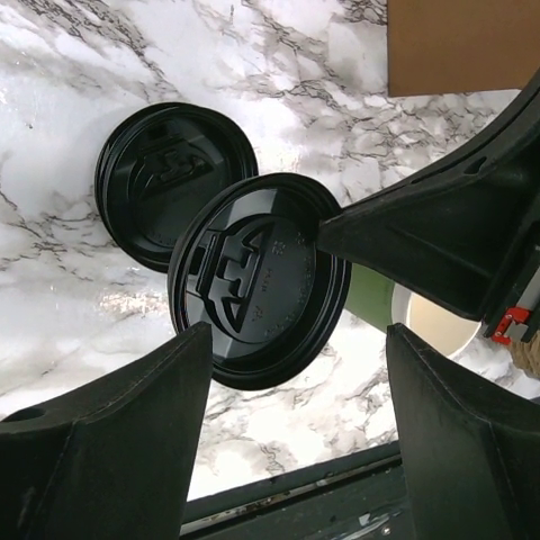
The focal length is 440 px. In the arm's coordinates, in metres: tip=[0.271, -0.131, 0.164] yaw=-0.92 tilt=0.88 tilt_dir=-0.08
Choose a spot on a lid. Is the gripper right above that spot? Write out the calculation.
Lid: at (249, 275)
Going straight down, the gripper lands at: (233, 298)
Error right in the image ≈ 0.008 m
Error up in the image ≈ 0.009 m
Image right, in the arm's axes = (cos(yaw), sin(yaw)) = (cos(-0.92), sin(-0.92)) = (0.606, -0.796)
Image up, in the arm's axes = (-sin(yaw), cos(yaw)) = (0.796, 0.606)
Move = error right × image right + error up × image up = 0.008 × (0.606, -0.796) + 0.009 × (0.796, 0.606) = (0.012, -0.001) m
Goal = tip + move = (0.271, -0.131) + (0.012, -0.001) = (0.283, -0.132) m
Length of the move = √(0.012² + (-0.001)²) = 0.012 m
Lined up (within 0.02 m)? 0.012 < 0.02, so yes
